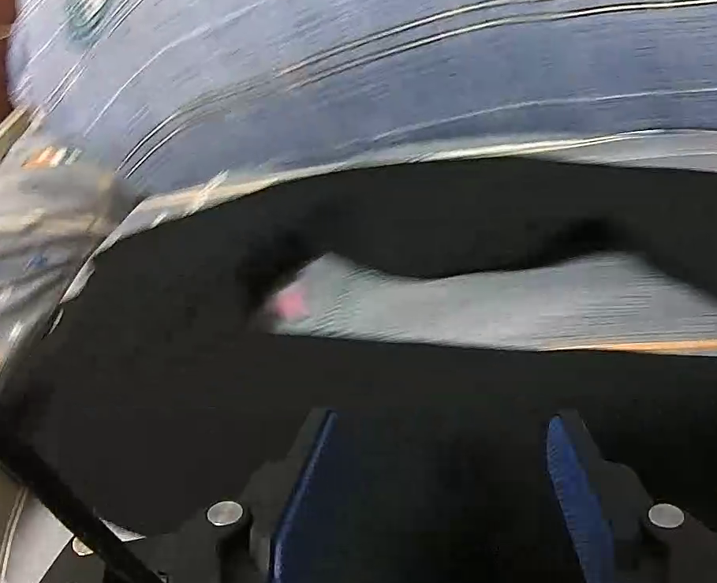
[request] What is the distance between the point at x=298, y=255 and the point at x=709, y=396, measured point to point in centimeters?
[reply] 23.6 cm
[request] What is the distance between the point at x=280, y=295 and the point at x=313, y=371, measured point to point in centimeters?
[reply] 7.3 cm
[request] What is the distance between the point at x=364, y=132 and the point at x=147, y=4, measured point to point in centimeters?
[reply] 28.4 cm
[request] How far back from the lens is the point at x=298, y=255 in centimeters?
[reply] 29.9 cm
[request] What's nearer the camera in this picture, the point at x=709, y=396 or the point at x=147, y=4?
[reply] The point at x=709, y=396
